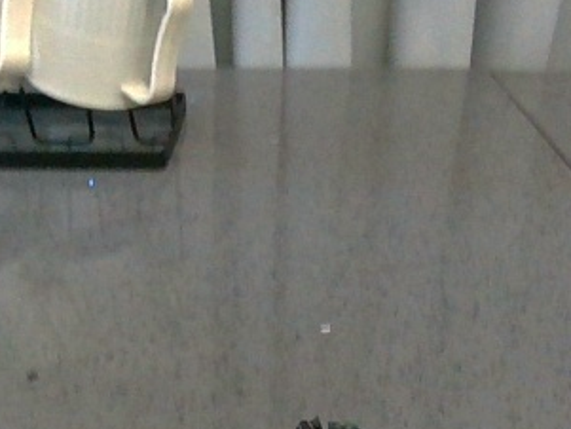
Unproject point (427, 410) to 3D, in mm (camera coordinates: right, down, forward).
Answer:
(54, 75, 286)

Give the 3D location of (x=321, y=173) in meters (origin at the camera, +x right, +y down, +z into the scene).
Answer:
(0.023, -0.026, 0.494)

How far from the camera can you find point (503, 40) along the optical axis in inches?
29.25

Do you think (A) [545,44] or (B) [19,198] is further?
(A) [545,44]

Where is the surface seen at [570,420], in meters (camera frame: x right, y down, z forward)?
(0.106, 0.077, 0.283)

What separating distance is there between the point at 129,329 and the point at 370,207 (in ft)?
0.584

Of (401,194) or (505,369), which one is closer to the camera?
(505,369)

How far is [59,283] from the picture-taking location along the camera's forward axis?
362 mm

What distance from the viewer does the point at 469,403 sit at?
0.290 meters

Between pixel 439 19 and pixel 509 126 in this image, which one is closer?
pixel 509 126

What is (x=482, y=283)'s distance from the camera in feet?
1.221

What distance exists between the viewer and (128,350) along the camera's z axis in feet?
1.033

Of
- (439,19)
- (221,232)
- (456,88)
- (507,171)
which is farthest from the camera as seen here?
(439,19)

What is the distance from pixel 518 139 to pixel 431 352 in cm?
28.1

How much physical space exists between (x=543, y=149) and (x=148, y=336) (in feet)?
1.104

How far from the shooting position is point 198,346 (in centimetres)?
31.8

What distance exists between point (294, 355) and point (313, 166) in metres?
0.214

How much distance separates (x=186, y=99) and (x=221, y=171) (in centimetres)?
15.7

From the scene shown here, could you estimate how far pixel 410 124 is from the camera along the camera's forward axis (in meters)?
0.584

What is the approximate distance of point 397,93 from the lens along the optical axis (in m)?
0.652

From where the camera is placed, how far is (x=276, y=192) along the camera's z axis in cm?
46.8

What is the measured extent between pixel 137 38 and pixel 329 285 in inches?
7.36

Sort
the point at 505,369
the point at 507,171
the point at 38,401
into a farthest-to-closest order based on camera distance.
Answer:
the point at 507,171 > the point at 505,369 > the point at 38,401
